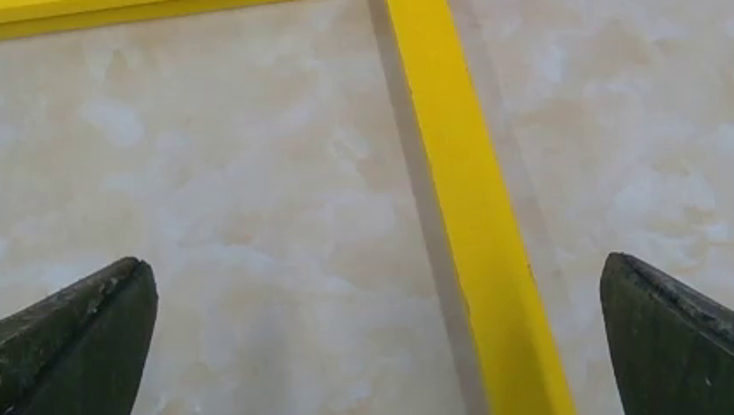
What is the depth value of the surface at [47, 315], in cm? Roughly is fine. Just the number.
11

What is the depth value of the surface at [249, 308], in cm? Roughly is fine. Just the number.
22

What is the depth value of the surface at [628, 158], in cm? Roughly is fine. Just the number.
24

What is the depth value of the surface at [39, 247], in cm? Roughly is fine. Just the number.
23

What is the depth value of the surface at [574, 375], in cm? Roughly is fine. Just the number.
21

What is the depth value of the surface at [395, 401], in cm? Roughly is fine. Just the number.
21

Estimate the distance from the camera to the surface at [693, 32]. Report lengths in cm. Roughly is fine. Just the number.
27

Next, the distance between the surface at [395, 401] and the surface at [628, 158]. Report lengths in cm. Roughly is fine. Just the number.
11

